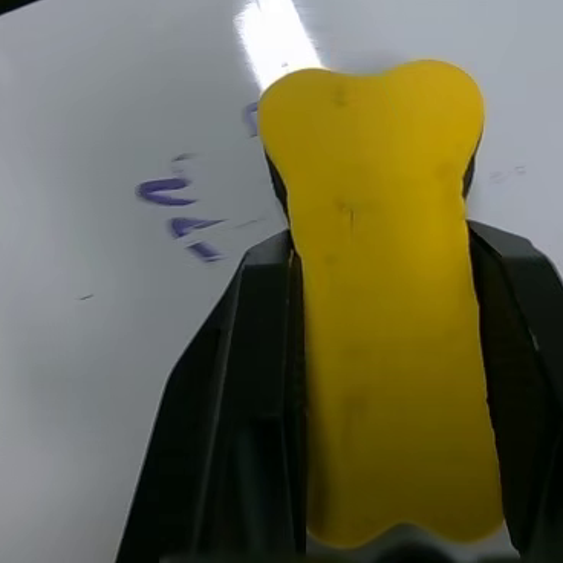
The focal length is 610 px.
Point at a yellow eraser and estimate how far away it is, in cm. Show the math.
Position in the image: (384, 288)
Edges: (369, 74), (394, 526)
Apparent size = √((394 - 369)² + (526 - 74)²) = 453 px
Physical size ≈ 6.4 cm
Distance = focal length · physical size / apparent size = 610 · 6.4 / 453 = 8.6 cm
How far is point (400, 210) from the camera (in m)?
0.09
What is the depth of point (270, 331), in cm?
7.1
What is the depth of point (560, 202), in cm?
11.2
